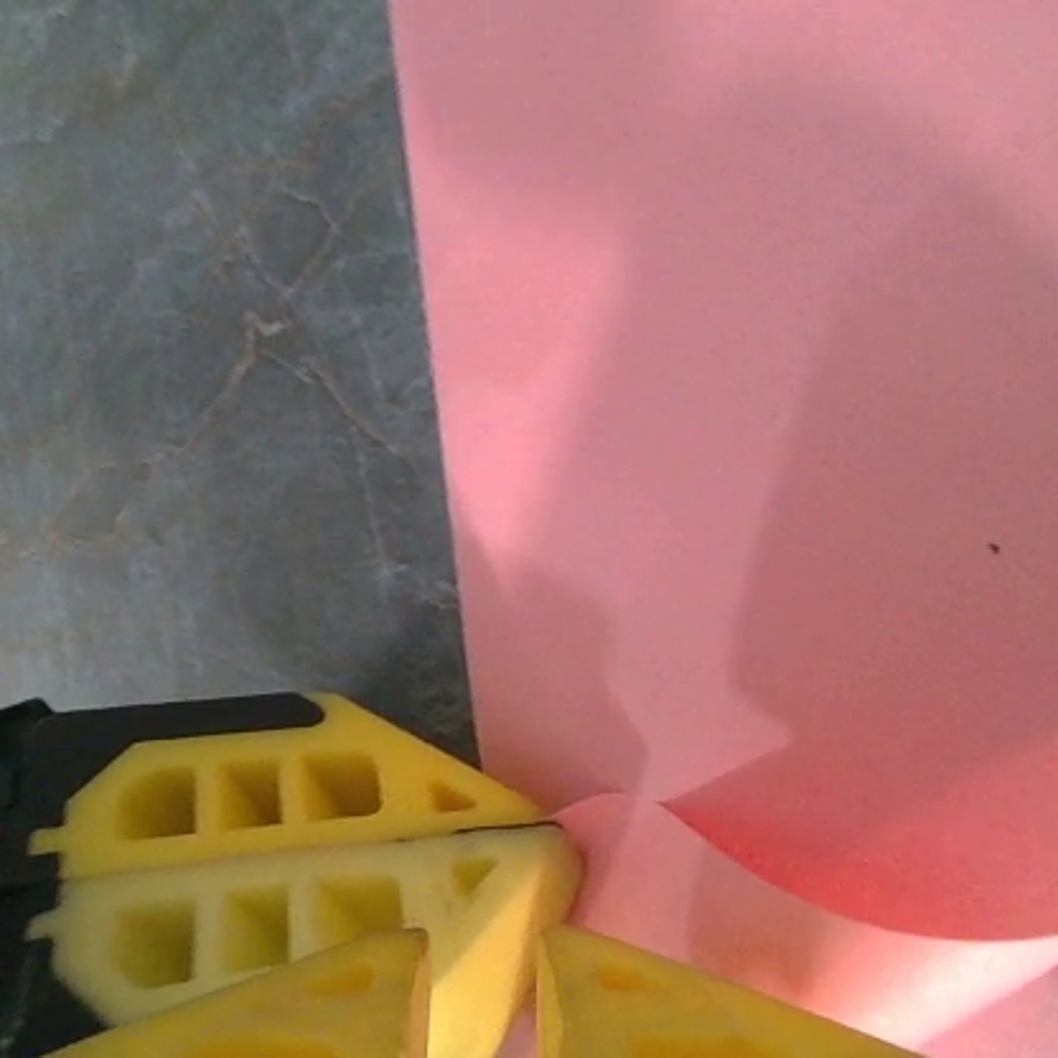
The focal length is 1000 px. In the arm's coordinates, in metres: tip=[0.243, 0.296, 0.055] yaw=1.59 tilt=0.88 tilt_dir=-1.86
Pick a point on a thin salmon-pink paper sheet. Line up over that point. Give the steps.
Thin salmon-pink paper sheet: pixel (855, 319)
Spot straight below the gripper: (727, 855)
Gap right in the image ≈ 0.012 m
Gap up in the image ≈ 0.061 m
Image right, in the arm's axes = (cos(yaw), sin(yaw)) = (cos(1.59), sin(1.59)) = (-0.019, 1.000)
Image up, in the arm's axes = (-sin(yaw), cos(yaw)) = (-1.000, -0.019)
Move = gap right * image right + gap up * image up = 0.012 * (-0.019, 1.000) + 0.061 * (-1.000, -0.019) = (-0.061, 0.011) m
Target = tip + move = (0.243, 0.296) + (-0.061, 0.011) = (0.182, 0.307) m
Distance to move = sqrt((-0.061)^2 + 0.011^2) = 0.062 m
Already lined up (within 0.02 m)? 0.062 >= 0.02, so no
